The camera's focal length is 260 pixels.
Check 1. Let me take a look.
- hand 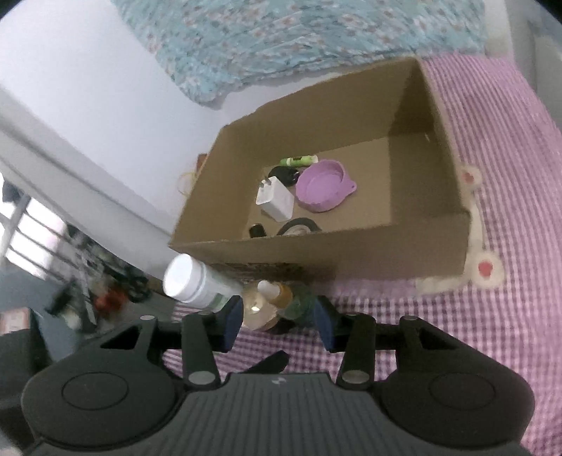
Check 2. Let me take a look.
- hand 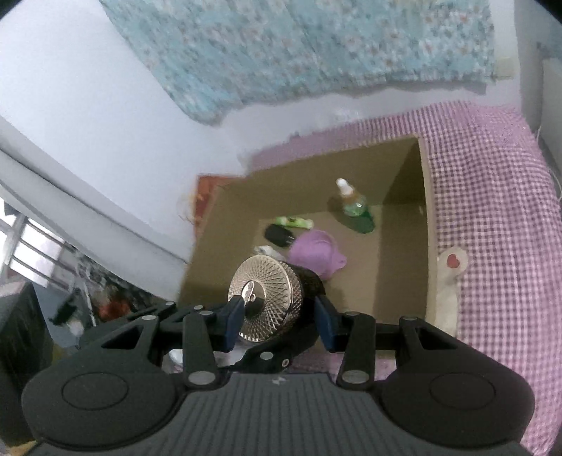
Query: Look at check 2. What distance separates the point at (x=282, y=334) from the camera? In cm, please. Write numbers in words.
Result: twelve centimetres
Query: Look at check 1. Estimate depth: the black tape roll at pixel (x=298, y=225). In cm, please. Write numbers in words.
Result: thirty-three centimetres
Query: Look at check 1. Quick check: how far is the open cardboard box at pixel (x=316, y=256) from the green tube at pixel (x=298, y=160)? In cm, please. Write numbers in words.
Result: twenty-one centimetres
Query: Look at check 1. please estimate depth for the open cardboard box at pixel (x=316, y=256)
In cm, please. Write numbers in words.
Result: twenty-three centimetres
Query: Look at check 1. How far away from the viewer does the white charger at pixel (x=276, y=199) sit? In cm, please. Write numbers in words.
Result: thirty-four centimetres
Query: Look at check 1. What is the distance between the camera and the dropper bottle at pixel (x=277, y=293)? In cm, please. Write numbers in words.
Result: twenty-one centimetres
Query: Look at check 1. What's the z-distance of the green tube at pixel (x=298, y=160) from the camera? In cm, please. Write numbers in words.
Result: forty centimetres
